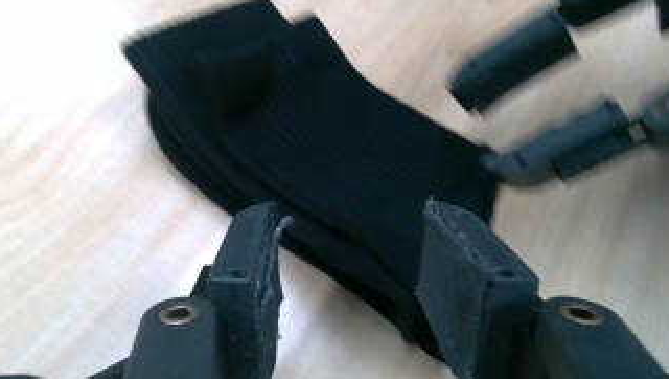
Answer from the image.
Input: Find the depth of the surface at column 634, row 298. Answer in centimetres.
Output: Close to 16.8 cm.
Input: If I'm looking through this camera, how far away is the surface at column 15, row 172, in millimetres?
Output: About 163 mm.
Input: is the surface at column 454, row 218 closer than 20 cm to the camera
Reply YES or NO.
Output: YES.
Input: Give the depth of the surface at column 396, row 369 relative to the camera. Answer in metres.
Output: 0.141 m, roughly.
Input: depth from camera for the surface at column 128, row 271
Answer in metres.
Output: Close to 0.147 m.
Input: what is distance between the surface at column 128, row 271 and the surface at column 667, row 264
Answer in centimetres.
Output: Close to 19.9 cm.
